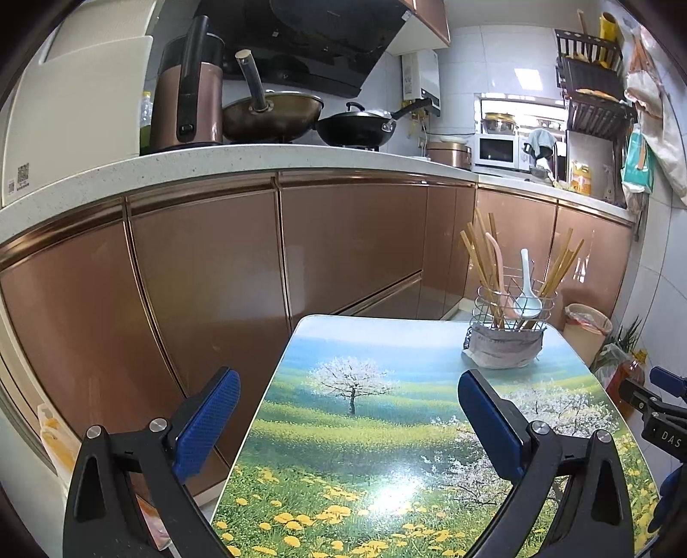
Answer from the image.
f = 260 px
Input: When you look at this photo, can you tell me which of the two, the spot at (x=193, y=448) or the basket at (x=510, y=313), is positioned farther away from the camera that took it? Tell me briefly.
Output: The basket at (x=510, y=313) is further.
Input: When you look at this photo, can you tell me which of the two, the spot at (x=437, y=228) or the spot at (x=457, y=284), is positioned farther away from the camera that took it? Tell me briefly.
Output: The spot at (x=457, y=284) is further.
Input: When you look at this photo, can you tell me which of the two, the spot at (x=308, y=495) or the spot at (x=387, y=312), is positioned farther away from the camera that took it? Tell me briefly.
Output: The spot at (x=387, y=312) is further.
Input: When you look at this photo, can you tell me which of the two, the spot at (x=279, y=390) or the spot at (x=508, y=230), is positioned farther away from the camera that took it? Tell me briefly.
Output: The spot at (x=508, y=230) is further.
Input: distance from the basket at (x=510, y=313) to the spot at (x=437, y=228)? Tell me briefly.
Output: Estimated: 646 mm.
